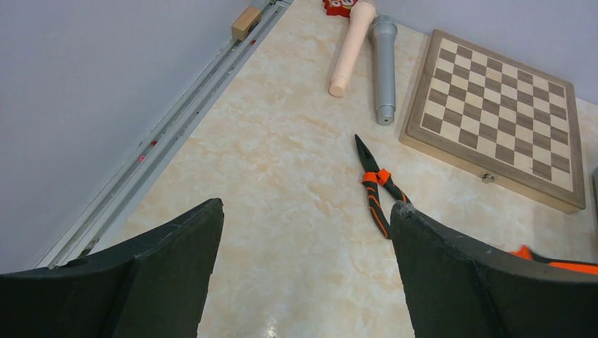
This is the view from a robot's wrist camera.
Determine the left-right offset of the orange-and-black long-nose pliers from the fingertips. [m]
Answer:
0.102 m to the right.
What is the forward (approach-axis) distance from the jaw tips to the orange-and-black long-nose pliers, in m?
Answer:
About 0.189 m.
